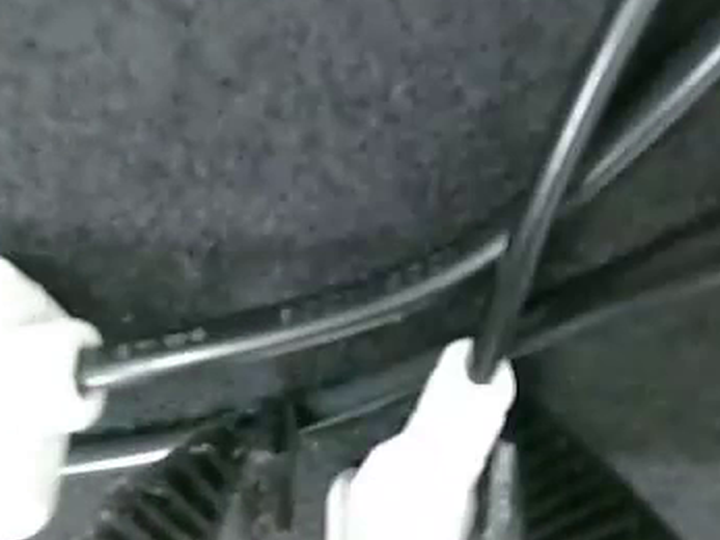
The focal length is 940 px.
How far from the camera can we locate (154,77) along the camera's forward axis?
9.0 cm

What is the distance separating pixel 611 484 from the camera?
105mm

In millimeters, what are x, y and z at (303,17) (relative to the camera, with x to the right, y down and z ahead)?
(-5, -22, 85)

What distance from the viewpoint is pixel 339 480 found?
124 mm

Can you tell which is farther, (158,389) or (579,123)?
(158,389)

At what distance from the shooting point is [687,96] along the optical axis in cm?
8.4

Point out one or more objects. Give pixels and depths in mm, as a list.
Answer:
- white two-prong plug [401, 536]: 110 mm
- tabletop [119, 25]: 87 mm

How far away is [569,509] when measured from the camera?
10.3cm

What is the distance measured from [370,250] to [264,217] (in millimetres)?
12

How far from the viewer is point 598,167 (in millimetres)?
89

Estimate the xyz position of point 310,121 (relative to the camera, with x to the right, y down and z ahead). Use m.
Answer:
(-0.005, -0.014, 0.091)

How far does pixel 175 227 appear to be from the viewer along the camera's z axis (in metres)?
0.102

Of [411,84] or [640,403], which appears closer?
[411,84]

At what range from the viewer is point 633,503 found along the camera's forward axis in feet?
0.334

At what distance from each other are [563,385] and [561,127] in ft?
0.127

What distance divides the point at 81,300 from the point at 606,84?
64 mm
